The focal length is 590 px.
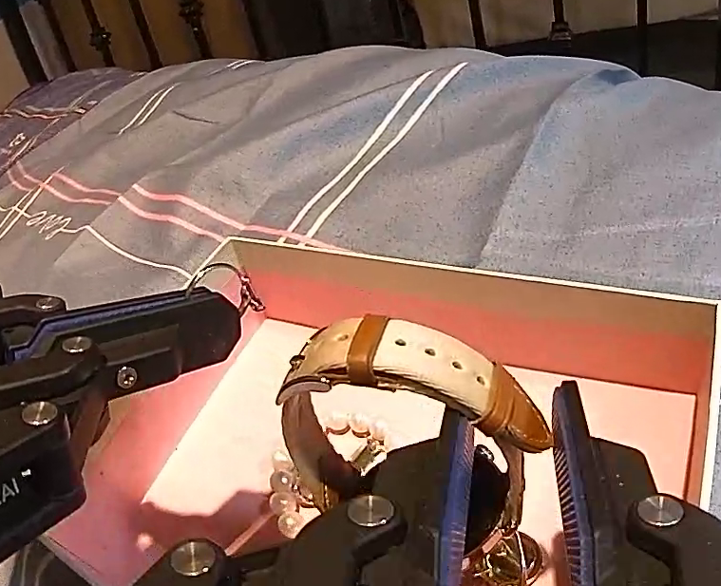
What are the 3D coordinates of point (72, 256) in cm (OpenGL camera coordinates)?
(-19.0, 1.9, -35.0)

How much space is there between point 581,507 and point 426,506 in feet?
0.078

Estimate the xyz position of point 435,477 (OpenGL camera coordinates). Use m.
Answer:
(0.011, -0.030, -0.092)

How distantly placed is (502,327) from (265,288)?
11.0 cm

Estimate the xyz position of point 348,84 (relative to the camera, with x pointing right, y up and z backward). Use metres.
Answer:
(-0.013, 0.150, -0.409)

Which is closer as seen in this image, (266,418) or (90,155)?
(266,418)

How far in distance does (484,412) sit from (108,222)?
12.98 inches

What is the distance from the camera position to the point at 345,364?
0.110 m

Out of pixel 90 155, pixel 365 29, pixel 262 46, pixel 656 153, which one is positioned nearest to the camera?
pixel 656 153

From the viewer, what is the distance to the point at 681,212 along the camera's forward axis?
244mm

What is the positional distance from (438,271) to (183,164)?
0.831 ft

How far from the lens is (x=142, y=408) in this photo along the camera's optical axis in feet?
0.719

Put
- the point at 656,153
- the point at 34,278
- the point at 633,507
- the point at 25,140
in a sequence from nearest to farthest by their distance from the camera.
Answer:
the point at 633,507 < the point at 656,153 < the point at 34,278 < the point at 25,140

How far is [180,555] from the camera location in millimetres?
78

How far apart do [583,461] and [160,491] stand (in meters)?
0.189

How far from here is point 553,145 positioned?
11.81 inches

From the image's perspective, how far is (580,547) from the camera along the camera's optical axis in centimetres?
7.5

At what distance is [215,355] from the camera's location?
0.153 m

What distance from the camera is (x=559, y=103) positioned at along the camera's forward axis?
321mm

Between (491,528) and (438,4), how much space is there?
4.018 feet

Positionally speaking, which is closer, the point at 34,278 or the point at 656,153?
the point at 656,153

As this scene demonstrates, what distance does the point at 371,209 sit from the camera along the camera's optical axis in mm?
313

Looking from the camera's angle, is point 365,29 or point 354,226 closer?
point 354,226
